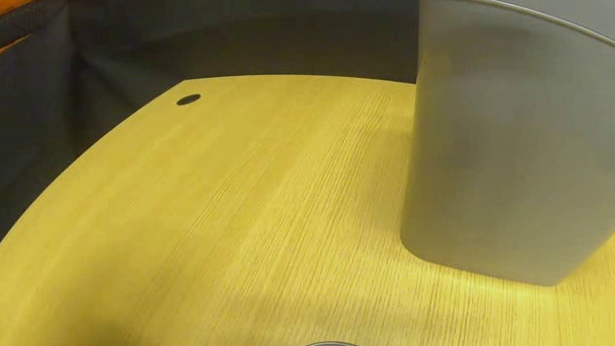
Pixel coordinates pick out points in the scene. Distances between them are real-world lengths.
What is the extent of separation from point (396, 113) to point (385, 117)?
2.3cm

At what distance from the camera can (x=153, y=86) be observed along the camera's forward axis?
0.699 m

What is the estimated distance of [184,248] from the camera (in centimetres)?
28.9

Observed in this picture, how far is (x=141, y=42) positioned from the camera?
2.073ft

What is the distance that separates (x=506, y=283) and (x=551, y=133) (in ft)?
0.560

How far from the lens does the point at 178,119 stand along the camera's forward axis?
1.741ft

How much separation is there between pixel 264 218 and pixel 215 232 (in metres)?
0.053

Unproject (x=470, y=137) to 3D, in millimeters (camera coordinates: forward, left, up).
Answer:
(162, -91, 28)

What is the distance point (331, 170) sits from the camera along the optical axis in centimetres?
36.0

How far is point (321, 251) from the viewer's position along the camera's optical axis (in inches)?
10.59

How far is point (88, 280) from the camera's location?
0.882 feet

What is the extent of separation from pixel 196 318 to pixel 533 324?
29.5 centimetres

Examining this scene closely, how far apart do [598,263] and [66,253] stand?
2.114ft

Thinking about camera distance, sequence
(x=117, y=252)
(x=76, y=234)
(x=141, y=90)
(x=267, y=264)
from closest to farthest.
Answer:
(x=267, y=264), (x=117, y=252), (x=76, y=234), (x=141, y=90)

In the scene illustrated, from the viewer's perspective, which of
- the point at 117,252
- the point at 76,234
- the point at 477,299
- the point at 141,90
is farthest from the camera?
the point at 141,90

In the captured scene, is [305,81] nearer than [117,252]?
No

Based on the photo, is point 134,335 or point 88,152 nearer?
point 134,335

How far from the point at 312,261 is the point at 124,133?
19.63 inches

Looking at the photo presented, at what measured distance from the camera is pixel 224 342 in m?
0.205

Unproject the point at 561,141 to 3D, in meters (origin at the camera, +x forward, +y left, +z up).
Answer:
(0.130, -0.137, 0.031)

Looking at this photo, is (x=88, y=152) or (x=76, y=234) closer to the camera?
(x=76, y=234)

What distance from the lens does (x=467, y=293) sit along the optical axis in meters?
0.217

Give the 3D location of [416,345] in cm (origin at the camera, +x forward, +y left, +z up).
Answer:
(18.7, -8.2, -14.2)
